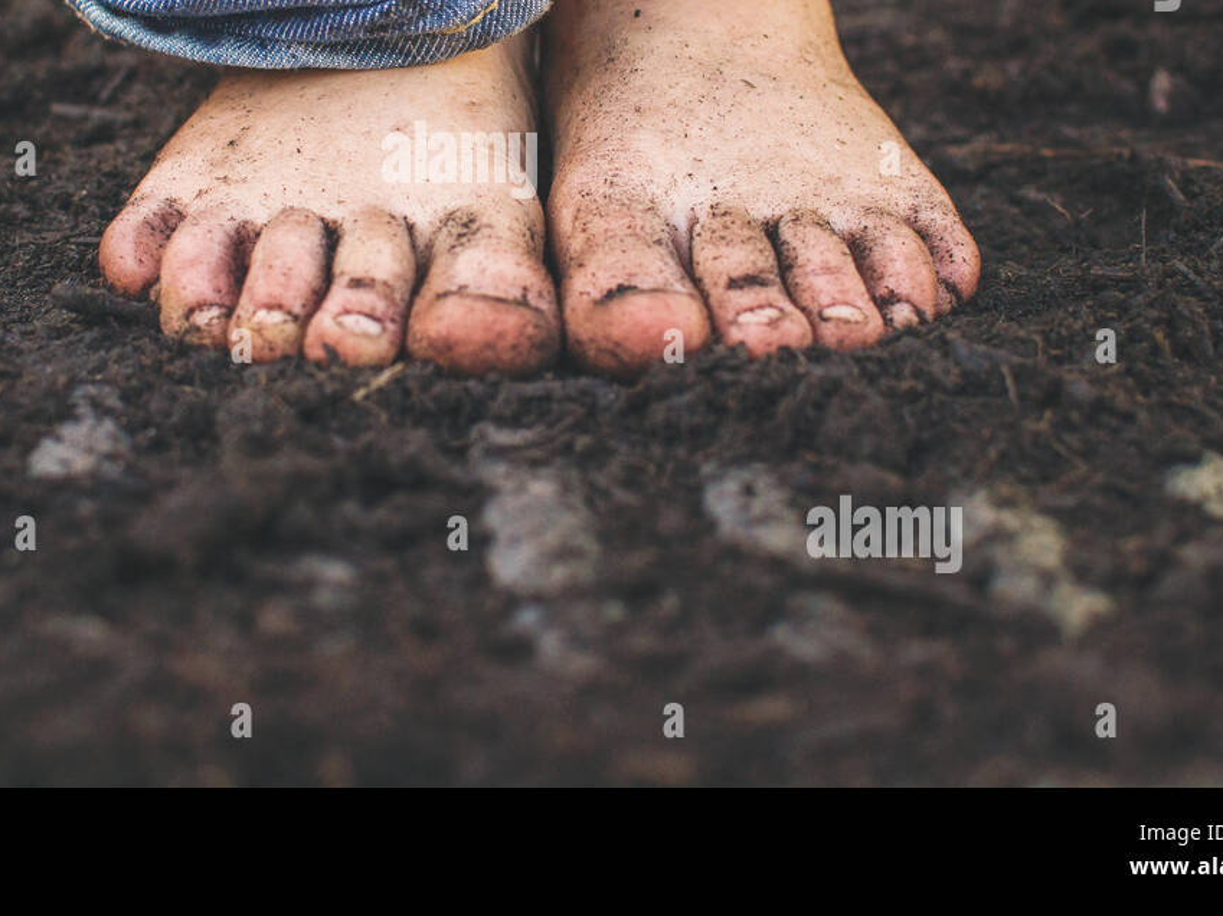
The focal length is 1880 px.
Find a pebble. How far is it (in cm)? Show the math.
Position in the image: (1032, 565)
Edge pixels: (965, 497), (1091, 624)
Size in the image = sqrt((1091 - 965)^2 + (624 - 497)^2) = 179 px
Actual size ≈ 2.6 cm
Depth = focal length * actual size / size in the image = 1880 * 2.6 / 179 = 27.3 cm
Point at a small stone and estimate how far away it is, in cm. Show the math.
Position in the image: (539, 536)
Edge pixels: (504, 474), (566, 591)
Size in the image = sqrt((566 - 504)^2 + (591 - 474)^2) = 132 px
Actual size ≈ 1.9 cm
Depth = focal length * actual size / size in the image = 1880 * 1.9 / 132 = 27.1 cm
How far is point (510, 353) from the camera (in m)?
0.315
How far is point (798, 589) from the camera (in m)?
0.268
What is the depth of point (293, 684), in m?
0.250
